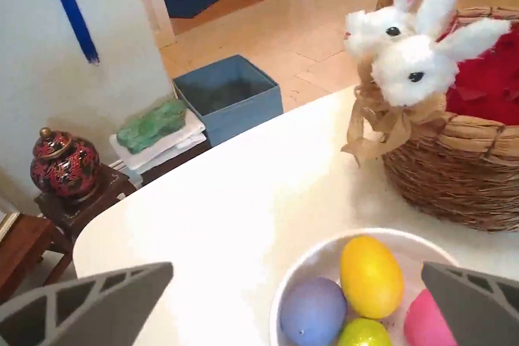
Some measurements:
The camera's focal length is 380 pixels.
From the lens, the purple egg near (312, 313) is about 23 cm away.
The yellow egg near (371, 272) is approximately 4 cm in width.
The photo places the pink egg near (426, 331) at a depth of 23 cm.
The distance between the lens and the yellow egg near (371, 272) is 24 cm.
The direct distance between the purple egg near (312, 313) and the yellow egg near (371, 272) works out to 4 cm.
